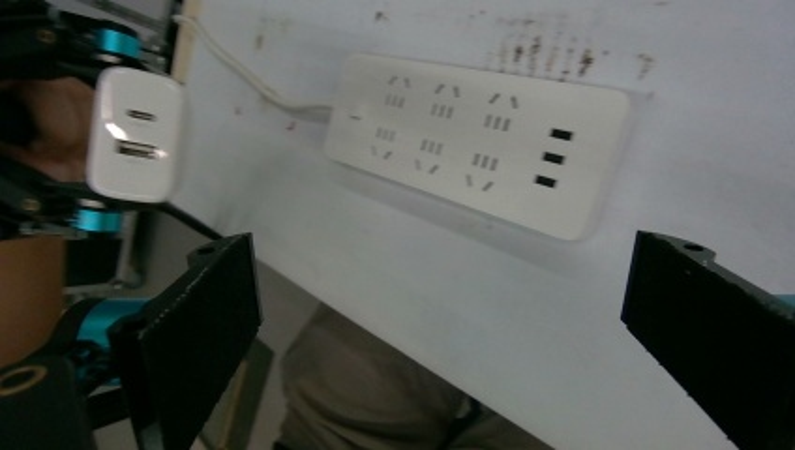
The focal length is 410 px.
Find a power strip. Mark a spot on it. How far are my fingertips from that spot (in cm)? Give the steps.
Where the fingertips would meet: pixel (429, 248), depth: about 11.2 cm
Power strip: pixel (501, 141), depth: about 25.3 cm
Ahead = object depth - fingertip depth = 25.3 - 11.2 = 14.1 cm
Right of the fingertips: about 5.6 cm
Down from the fingertips: about -5.8 cm
Straight-line distance = sqrt(ahead^2 + right^2 + down^2) = sqrt(14.1^2 + 5.6^2 + (-5.8)^2) = 16.2 cm
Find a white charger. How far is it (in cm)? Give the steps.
Position in the image: (139, 100)
Opposite edges: (129, 199), (144, 72)
Span in the image = sqrt((144 - 129)^2 + (199 - 72)^2) = 128 px
True span: about 4.7 cm
Depth = focal length * true span / span in the image = 410 * 4.7 / 128 = 15.1 cm
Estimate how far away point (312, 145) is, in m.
0.391
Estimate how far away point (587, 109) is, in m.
0.224
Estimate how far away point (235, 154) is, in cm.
46.3
